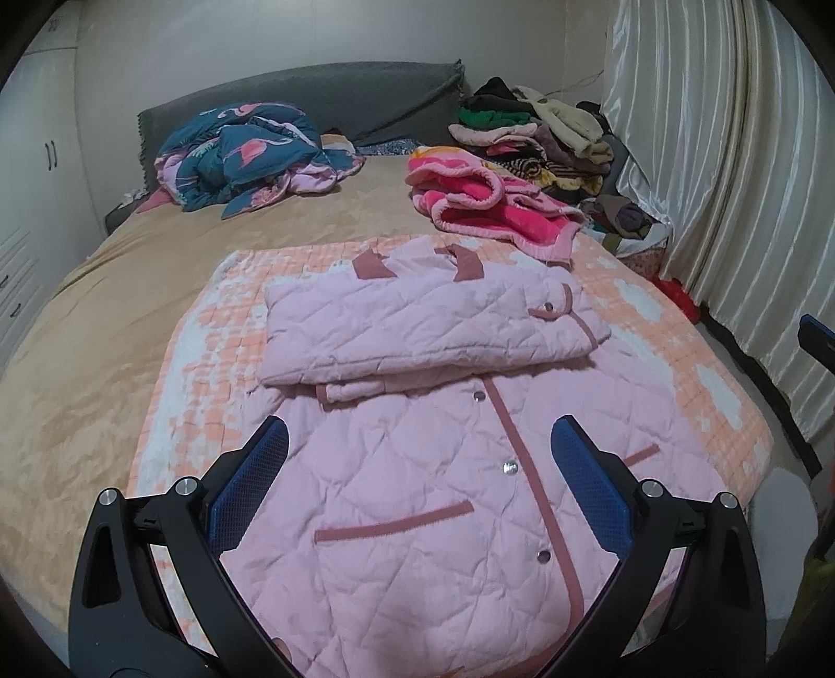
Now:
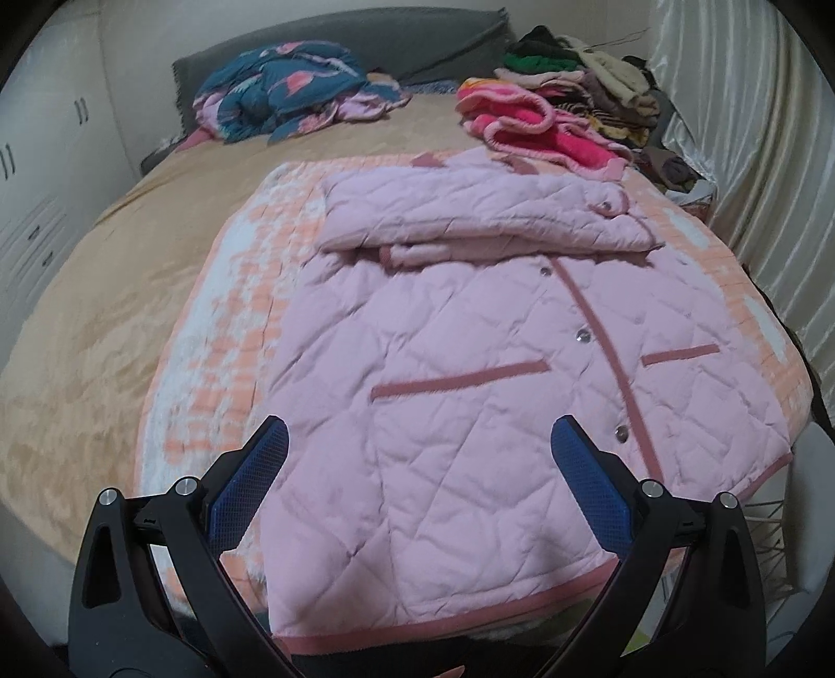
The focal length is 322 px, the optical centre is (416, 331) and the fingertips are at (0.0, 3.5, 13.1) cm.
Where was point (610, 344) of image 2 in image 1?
[536, 474]
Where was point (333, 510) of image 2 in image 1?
[294, 629]
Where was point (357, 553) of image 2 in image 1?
[316, 658]
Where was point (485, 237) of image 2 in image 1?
[416, 371]
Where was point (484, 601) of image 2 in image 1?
out of view
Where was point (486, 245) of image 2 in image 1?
[418, 377]
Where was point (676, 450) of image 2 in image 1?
[600, 564]
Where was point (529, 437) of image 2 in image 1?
[450, 574]
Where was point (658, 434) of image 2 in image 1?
[580, 554]
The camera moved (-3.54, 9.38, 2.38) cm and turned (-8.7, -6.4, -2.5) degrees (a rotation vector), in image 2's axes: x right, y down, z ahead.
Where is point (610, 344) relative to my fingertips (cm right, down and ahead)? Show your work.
Same point in image 1: (536, 474)
Lens distortion: too large to triangulate
Depth ~ 26.5 cm
Right of the camera ~ 18.3 cm
Down from the camera ~ 1.3 cm
Offset = (right, down, depth) - fingertips = (18.3, 1.3, 26.5) - (0.0, 3.5, 13.1) = (18.3, -2.2, 13.4) cm
If I closed now, would that point be between the fingertips? no
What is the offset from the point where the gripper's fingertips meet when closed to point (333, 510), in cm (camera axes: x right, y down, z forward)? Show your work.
Same point in image 1: (294, 629)
Lens distortion: too large to triangulate
Depth ~ 18.2 cm
Right of the camera ~ -5.5 cm
Down from the camera ~ 11.7 cm
Offset = (right, down, depth) - fingertips = (-5.5, 11.7, 18.2) - (0.0, 3.5, 13.1) = (-5.5, 8.2, 5.1) cm
If I closed now, would that point be between the fingertips? no
